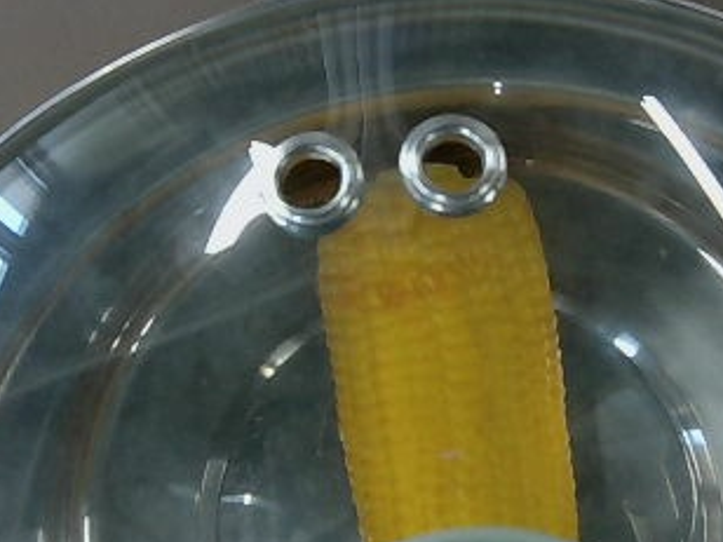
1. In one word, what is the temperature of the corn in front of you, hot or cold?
Unknown
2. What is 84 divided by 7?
It's 12
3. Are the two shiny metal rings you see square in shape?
No, the two shiny metal rings are round.
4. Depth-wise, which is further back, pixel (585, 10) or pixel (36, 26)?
pixel (36, 26)
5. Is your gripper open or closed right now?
Can't tell from this view
